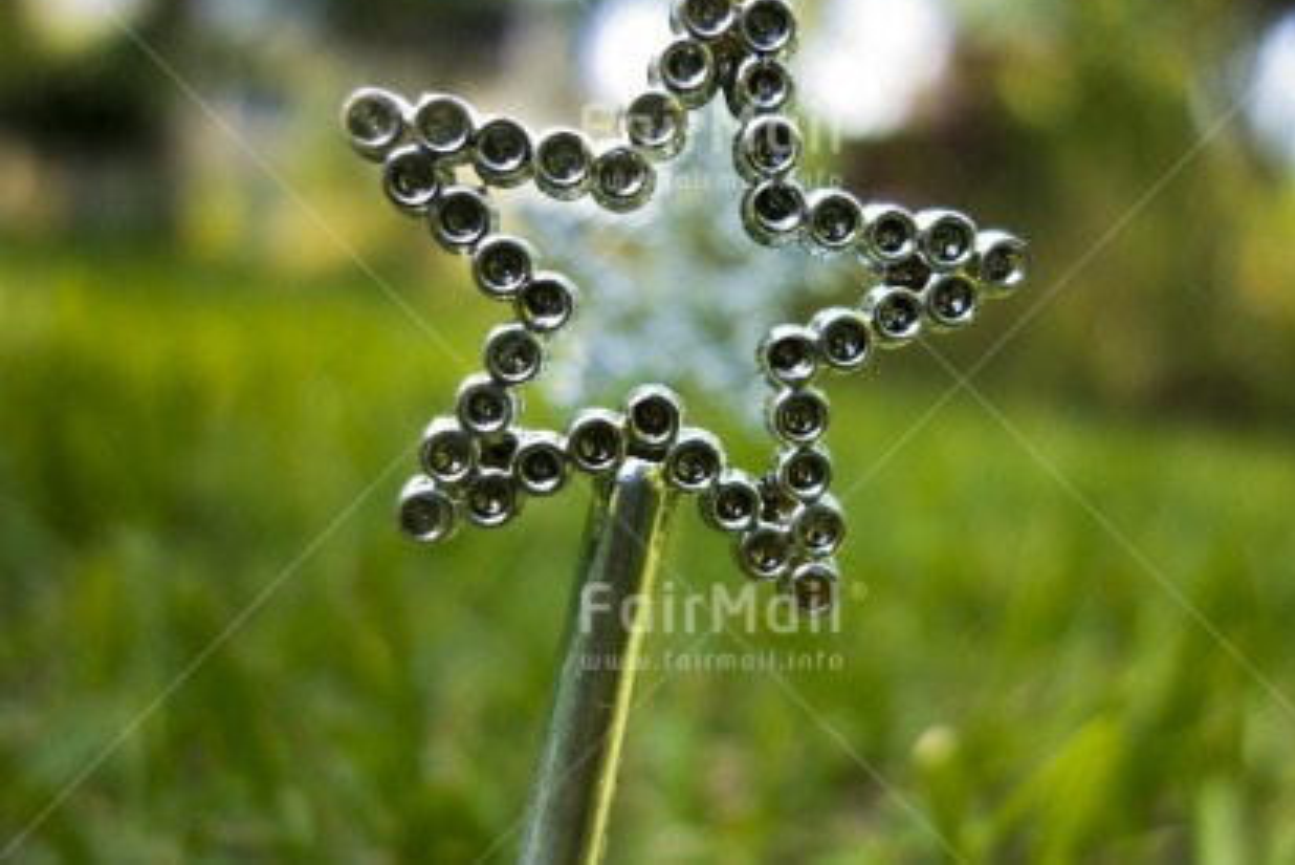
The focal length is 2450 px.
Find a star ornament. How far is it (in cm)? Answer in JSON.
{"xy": [620, 184], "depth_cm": 28.4}
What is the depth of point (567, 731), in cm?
28.7
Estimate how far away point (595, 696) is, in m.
0.285
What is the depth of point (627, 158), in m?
0.283
